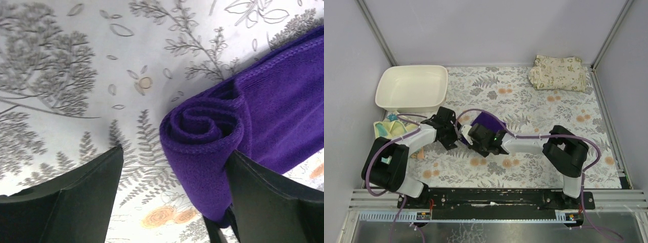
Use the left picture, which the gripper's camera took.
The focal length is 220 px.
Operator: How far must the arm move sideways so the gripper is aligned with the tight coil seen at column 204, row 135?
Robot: 1.9 centimeters right
